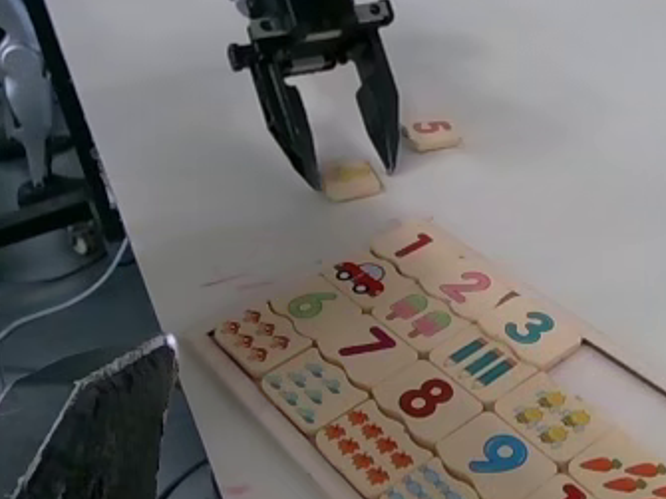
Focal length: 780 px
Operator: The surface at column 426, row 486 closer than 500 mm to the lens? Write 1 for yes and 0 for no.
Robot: 1
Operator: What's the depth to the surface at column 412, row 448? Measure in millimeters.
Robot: It's roughly 266 mm from the lens.
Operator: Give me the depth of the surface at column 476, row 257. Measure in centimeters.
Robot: It's roughly 34.9 cm from the lens.
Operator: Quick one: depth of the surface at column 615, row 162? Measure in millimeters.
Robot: The surface at column 615, row 162 sits about 406 mm away.
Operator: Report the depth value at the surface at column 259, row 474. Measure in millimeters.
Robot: Somewhere near 269 mm.
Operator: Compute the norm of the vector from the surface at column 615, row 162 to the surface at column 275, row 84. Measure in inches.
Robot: Approximately 7.2 in.
